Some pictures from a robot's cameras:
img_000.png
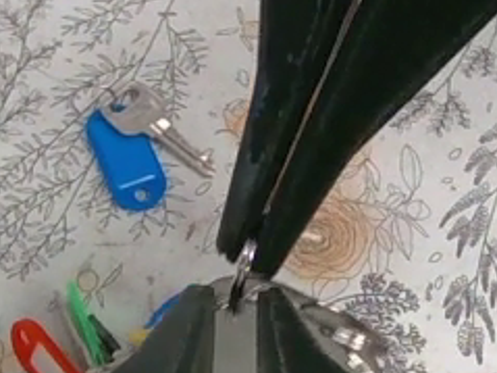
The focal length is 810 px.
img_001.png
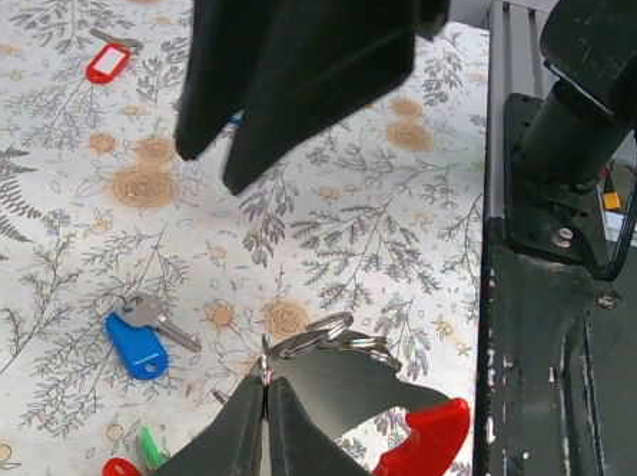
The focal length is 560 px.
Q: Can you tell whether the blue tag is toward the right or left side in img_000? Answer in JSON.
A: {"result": "left"}
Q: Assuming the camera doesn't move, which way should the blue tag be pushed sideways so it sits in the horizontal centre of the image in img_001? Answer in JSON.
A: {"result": "right"}
